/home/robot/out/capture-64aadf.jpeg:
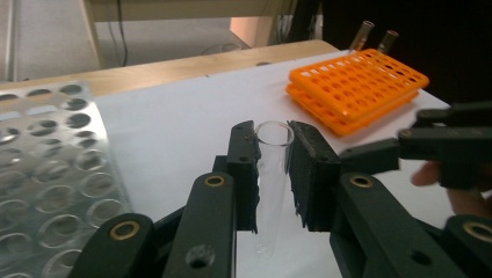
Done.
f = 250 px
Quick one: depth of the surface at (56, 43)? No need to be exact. 1.71m
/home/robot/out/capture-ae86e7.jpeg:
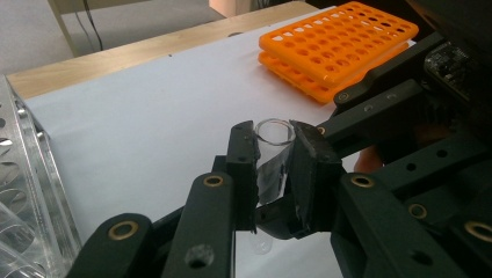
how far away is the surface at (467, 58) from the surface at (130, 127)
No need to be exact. 0.27m
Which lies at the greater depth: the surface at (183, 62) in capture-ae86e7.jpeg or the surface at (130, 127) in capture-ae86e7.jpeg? The surface at (183, 62) in capture-ae86e7.jpeg
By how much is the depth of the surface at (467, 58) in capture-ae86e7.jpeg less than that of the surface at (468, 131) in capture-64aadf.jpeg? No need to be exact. 0.05m
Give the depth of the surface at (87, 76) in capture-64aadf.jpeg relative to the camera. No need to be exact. 0.40m
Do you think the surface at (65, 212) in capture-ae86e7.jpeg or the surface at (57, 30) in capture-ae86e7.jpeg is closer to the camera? The surface at (65, 212) in capture-ae86e7.jpeg
